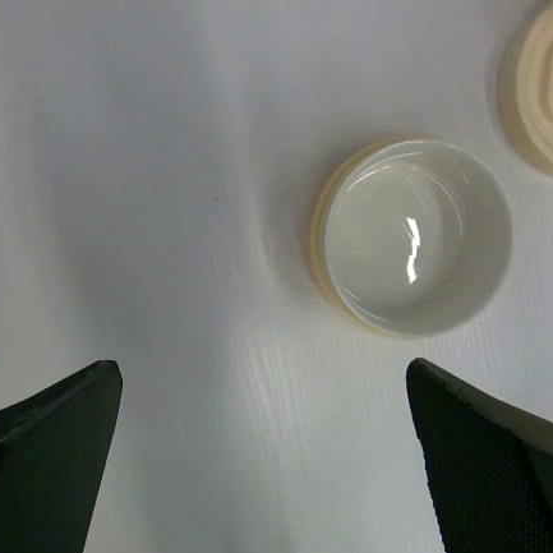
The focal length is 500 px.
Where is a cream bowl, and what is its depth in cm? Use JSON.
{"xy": [411, 233], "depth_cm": 31.5}
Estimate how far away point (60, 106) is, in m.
0.300
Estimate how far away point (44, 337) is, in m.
0.318
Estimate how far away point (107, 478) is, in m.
0.333
